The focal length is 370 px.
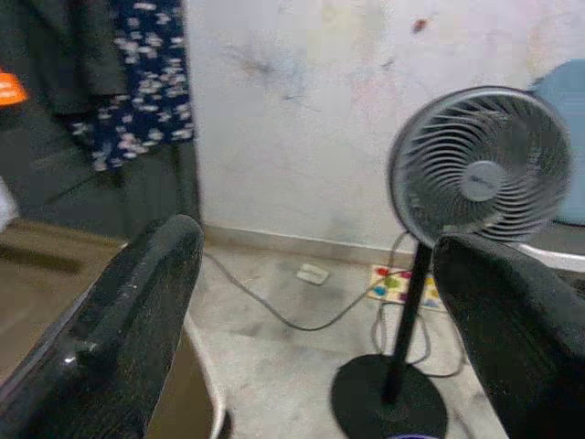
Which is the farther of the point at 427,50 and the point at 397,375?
the point at 427,50

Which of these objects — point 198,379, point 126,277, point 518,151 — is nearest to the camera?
point 126,277

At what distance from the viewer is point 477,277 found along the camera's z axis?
8.3cm

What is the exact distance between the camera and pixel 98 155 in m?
0.818

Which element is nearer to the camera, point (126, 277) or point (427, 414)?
point (126, 277)

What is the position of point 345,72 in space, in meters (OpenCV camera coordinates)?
(0.162, -0.460, 1.157)

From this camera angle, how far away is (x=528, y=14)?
3.281ft

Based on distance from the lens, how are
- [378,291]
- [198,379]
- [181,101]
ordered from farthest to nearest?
[378,291] > [181,101] > [198,379]

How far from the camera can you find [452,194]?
0.556 meters

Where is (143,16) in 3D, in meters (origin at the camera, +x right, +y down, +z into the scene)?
(-0.367, -0.496, 0.903)

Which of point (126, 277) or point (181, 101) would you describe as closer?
point (126, 277)

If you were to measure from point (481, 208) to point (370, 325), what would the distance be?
691mm

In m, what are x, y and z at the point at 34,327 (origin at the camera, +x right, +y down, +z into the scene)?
(-0.157, 0.066, 0.225)

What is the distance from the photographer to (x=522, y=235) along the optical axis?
1.857 ft

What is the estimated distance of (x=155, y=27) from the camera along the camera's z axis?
937 mm

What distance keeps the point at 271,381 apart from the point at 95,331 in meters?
0.999

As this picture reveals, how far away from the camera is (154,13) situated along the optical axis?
3.023 ft

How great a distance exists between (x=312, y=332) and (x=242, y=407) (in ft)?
0.998

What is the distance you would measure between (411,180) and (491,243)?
1.614 feet

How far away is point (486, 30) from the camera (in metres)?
1.037

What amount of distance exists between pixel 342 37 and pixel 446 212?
2.521ft

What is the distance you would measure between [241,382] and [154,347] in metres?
0.980

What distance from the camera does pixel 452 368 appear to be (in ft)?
3.334
